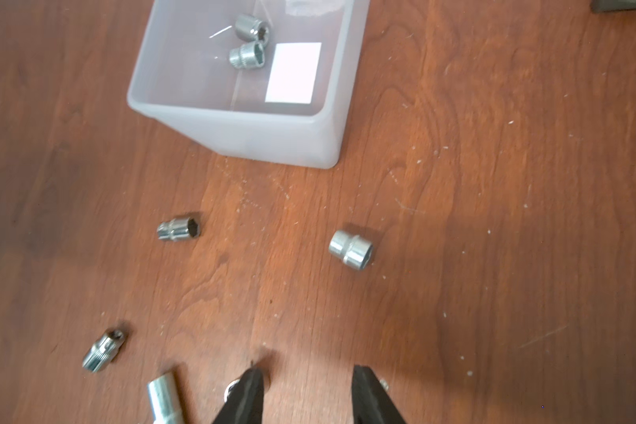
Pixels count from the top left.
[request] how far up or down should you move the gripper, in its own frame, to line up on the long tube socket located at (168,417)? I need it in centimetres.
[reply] 8.7 cm down
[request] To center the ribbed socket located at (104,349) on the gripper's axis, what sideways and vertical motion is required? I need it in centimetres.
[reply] 14.8 cm left, then 6.7 cm down
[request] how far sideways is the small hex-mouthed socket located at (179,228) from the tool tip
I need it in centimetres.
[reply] 9.6 cm left
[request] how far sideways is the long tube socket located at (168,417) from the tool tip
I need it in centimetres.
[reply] 9.2 cm left
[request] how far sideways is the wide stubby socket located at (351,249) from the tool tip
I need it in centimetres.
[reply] 2.3 cm right
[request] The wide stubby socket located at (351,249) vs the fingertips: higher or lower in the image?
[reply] higher
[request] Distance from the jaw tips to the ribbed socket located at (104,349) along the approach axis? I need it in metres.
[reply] 0.072 m
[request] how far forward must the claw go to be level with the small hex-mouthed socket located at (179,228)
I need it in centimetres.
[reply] 11.0 cm
